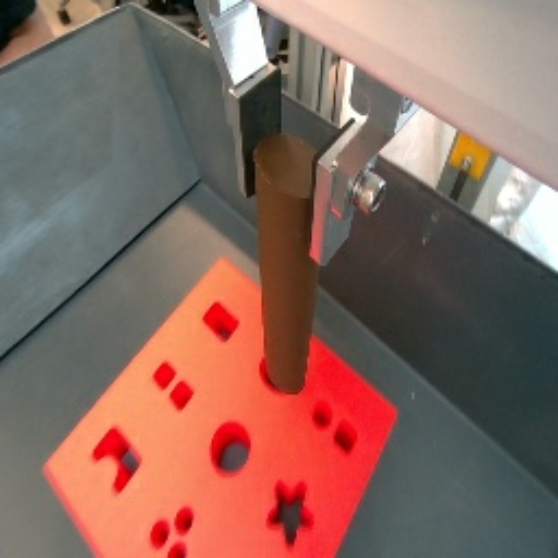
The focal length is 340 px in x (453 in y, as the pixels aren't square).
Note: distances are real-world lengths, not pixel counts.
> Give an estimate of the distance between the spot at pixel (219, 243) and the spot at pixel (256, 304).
Approximately 0.128 metres
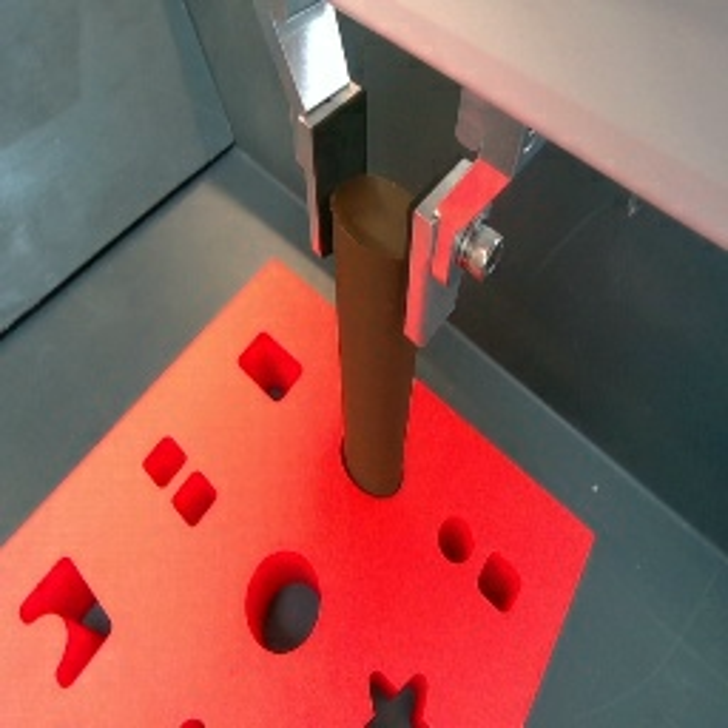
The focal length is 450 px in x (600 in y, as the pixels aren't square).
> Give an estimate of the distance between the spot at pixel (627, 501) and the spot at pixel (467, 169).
Approximately 0.249 metres
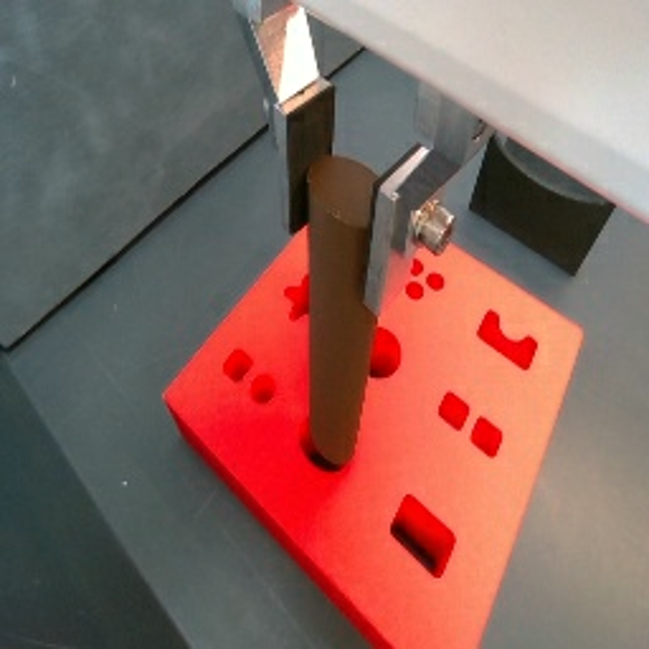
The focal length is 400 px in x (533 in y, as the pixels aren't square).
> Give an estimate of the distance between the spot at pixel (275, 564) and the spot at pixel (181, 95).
Approximately 0.373 metres
